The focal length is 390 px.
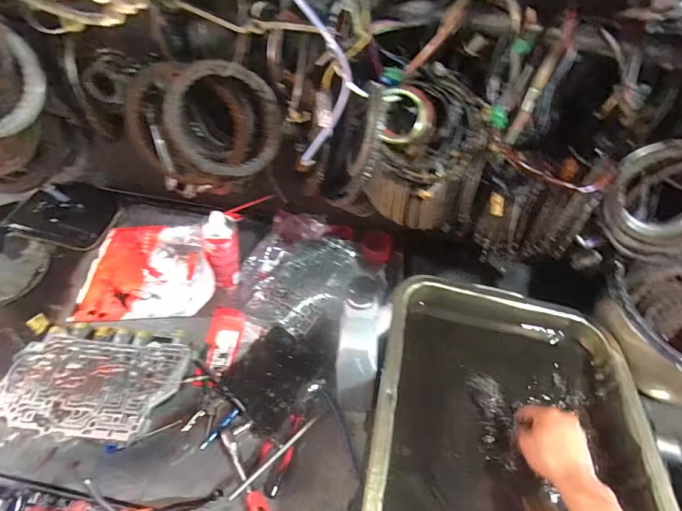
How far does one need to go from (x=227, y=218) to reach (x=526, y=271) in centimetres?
61.2

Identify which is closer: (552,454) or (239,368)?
(552,454)

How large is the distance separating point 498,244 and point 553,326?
0.197m

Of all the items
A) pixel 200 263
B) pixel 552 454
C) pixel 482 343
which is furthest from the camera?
pixel 200 263

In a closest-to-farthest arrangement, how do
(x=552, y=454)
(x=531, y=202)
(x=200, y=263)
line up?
(x=552, y=454), (x=531, y=202), (x=200, y=263)

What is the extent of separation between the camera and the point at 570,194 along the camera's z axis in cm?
51.9

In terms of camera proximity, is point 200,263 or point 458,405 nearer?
point 458,405

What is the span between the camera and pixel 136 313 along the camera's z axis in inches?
29.82

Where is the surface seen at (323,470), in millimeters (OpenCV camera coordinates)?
(-26, 328, 593)

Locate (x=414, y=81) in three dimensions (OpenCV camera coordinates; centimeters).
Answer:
(9.7, -22.9, 51.1)

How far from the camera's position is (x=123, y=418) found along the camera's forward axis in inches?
21.45

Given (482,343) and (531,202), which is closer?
(531,202)

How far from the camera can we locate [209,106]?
0.726m

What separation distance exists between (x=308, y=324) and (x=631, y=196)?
21.31 inches

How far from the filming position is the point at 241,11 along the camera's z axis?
0.497 metres

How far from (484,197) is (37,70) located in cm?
70.6

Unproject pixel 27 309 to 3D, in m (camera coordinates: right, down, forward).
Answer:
(-0.622, 0.107, 0.771)

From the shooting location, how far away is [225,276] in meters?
0.750

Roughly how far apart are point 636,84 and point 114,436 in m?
0.790

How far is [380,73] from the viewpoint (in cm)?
50.0

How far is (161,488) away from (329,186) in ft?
1.727

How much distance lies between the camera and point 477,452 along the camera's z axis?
54.9 cm

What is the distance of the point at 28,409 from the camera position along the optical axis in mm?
546
